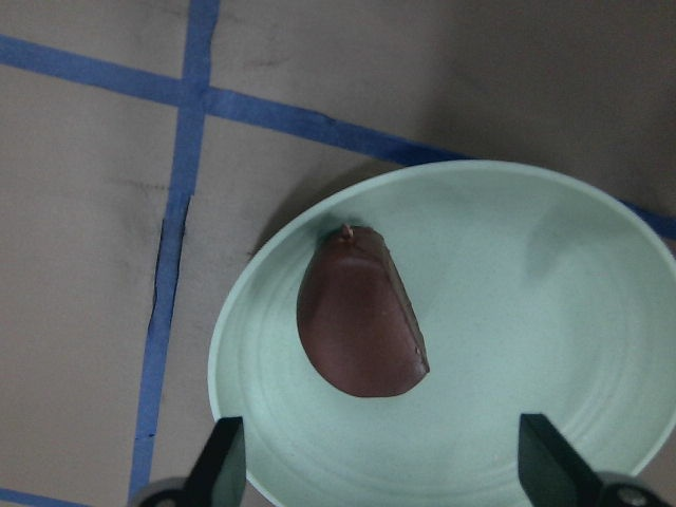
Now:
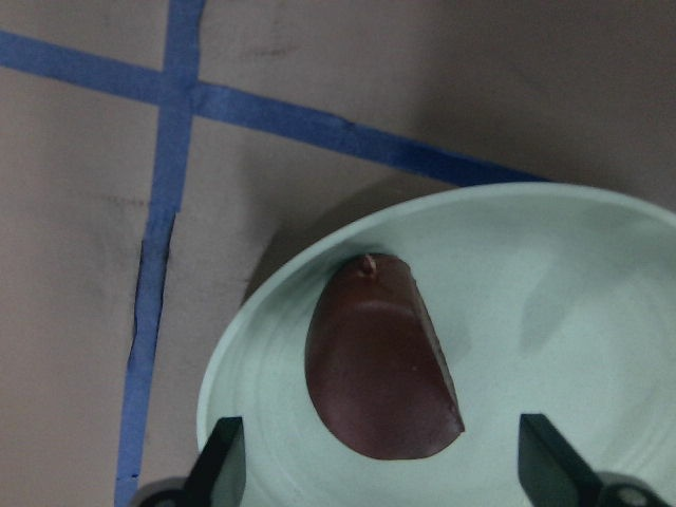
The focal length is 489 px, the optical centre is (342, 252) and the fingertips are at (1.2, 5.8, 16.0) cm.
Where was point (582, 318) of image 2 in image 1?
[532, 283]
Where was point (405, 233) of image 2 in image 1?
[378, 208]
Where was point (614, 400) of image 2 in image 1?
[566, 358]
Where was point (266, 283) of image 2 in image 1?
[263, 248]
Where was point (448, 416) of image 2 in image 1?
[415, 357]
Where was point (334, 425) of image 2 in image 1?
[322, 366]
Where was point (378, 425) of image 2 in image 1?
[358, 366]
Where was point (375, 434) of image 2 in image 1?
[356, 374]
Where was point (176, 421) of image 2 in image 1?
[189, 383]
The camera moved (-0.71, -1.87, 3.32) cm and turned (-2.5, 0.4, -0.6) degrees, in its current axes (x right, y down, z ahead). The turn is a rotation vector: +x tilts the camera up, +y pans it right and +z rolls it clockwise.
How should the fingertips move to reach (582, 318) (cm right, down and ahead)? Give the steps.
Same point in image 1: (532, 283)
Lens distortion: small
With the camera's turn undone = (532, 283) rotated by (2.5, -0.4, 0.6) degrees = (528, 264)
Parallax in x = 528 - 582 = -54 px
Pixels from centre = 528 - 342 = 186 px
Depth = (focal length · move right - pixels from centre · move ahead) / parallax = (489 · (-0.71) - 186 · 3.32) / (-54) = (-347.19 - 617.52) / (-54) = -964.71 / (-54) = 17.9 cm
Right of the camera = (x - centre x) · depth / focal length = (582 - 342) · 17.9 / 489 = 8.8 cm
Down from the camera = (y - centre y) · depth / focal length = (318 - 252) · 17.9 / 489 = 2.4 cm
Offset = (right, down, depth) - fingertips = (8.8, 2.4, 17.9) - (1.2, 5.8, 16.0) = (7.6, -3.4, 1.9) cm
Would the fingertips close on that exact spot? no
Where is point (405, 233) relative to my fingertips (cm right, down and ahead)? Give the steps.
Same point in image 1: (378, 208)
Lens distortion: small
With the camera's turn undone = (378, 208) rotated by (2.5, -0.4, 0.6) degrees = (375, 187)
Parallax in y = 187 - 233 = -46 px
Pixels from centre = 187 - 252 = -65 px
Depth = (focal length · move down - pixels from centre · move ahead) / parallax = (489 · (-1.87) - (-65) · 3.32) / (-46) = (-914.43 - (-215.8)) / (-46) = -698.63 / (-46) = 15.2 cm
Right of the camera = (x - centre x) · depth / focal length = (405 - 342) · 15.2 / 489 = 2.0 cm
Down from the camera = (y - centre y) · depth / focal length = (233 - 252) · 15.2 / 489 = -0.6 cm
Offset = (right, down, depth) - fingertips = (2.0, -0.6, 15.2) - (1.2, 5.8, 16.0) = (0.8, -6.4, -0.8) cm
Would the fingertips close on that exact spot? no
